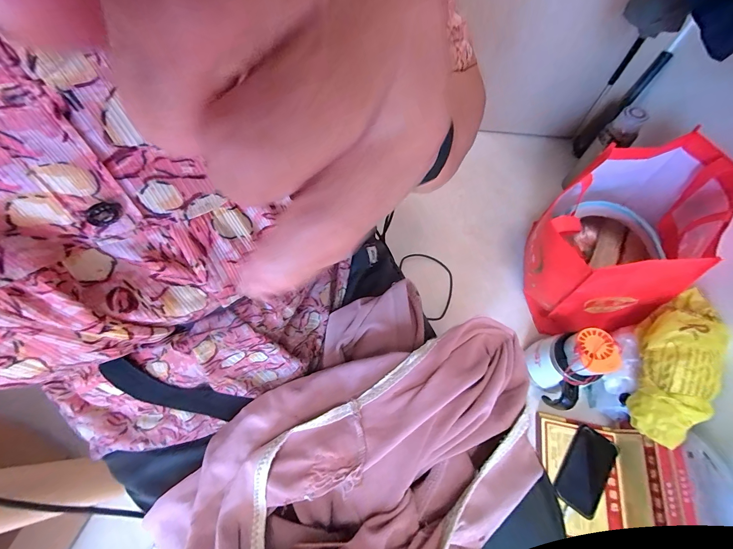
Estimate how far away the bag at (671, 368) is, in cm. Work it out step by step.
Opposite edges: (694, 286), (672, 449)
Physical span parallel to the image plane ≈ 24.9 cm
Span in the image = √((694 − 672)² + (449 − 286)²) = 164 px
Focal length ≈ 310 px
Depth = focal length × physical span / span in the image = 310 × 24.9 / 164 = 47.1 cm
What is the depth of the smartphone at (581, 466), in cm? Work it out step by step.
Opposite edges: (600, 433), (569, 507)
Physical span parallel to the image plane ≈ 14.6 cm
Span in the image = √((600 − 569)² + (507 − 433)²) = 80 px
Depth = focal length × physical span / span in the image = 310 × 14.6 / 80 = 56.6 cm
